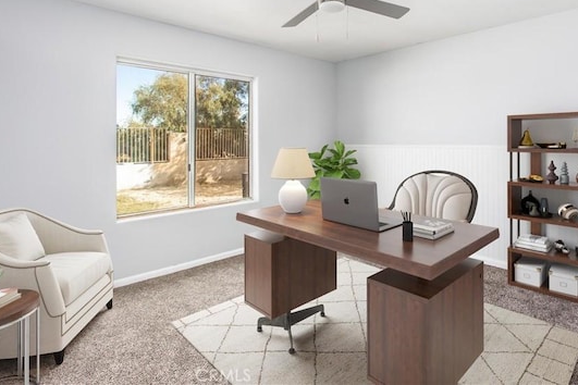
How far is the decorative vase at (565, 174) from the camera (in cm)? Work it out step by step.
Endpoints: (564, 161), (565, 184)
True span ~ 20.5 cm
Span in pixels = sqrt((565 - 564)**2 + (184 - 161)**2) = 23 px
Focal length ~ 340 px
Depth = focal length * true span / span in pixels = 340 * 20.5 / 23 = 303.0 cm
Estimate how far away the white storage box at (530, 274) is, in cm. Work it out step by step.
Endpoints: (513, 272), (546, 272)
True span ~ 29.5 cm
Span in pixels = 546 - 513 = 33 px
Depth = focal length * true span / span in pixels = 340 * 29.5 / 33 = 303.9 cm
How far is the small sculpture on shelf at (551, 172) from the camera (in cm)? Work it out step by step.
Endpoints: (552, 160), (552, 184)
True span ~ 21.4 cm
Span in pixels = 184 - 160 = 24 px
Depth = focal length * true span / span in pixels = 340 * 21.4 / 24 = 303.2 cm
